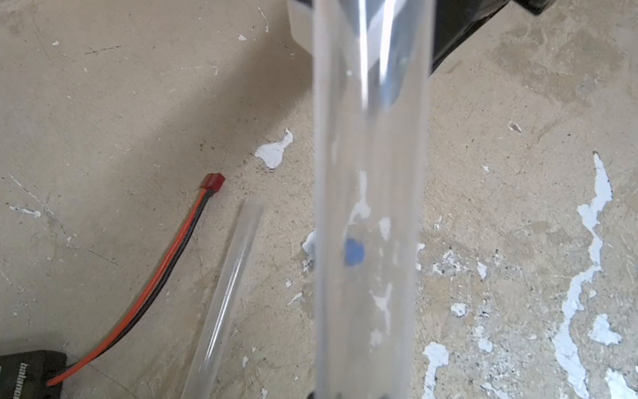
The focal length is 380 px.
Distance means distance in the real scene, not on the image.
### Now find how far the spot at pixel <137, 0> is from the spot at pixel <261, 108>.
0.174 m.

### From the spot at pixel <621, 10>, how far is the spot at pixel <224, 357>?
0.373 m.

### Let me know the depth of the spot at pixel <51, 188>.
0.290 m.

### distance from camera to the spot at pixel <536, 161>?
0.244 m.

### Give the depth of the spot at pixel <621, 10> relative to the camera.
0.285 m.

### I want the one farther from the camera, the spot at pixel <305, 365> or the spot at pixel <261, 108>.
The spot at pixel <261, 108>.

